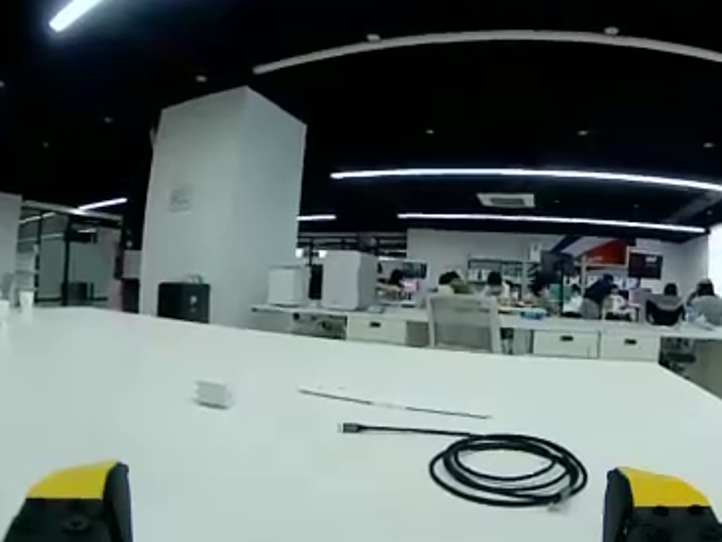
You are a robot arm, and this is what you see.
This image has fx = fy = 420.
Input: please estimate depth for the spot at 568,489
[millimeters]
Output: Approx. 295 millimeters.
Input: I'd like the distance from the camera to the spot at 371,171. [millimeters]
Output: Approx. 5370 millimeters.
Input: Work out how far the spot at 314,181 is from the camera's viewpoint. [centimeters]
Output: Approx. 588.9 centimeters.
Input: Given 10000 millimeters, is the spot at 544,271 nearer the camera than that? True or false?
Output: True.
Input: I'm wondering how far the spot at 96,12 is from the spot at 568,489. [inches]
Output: Approx. 133.4 inches.
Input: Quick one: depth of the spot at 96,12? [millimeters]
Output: Approx. 2092 millimeters.
